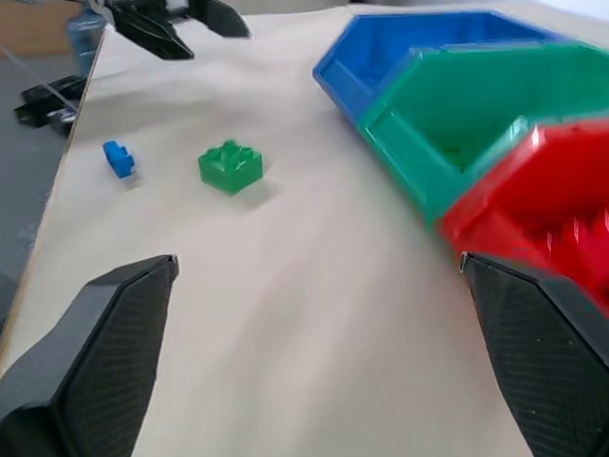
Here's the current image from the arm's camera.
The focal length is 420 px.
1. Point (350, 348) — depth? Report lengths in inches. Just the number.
7.4
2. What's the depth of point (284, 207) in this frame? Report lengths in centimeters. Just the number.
27.3
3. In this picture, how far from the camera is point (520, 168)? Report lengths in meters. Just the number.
0.194
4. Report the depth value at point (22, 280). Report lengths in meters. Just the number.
0.221
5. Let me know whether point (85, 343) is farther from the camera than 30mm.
yes
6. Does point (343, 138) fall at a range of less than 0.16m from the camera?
no
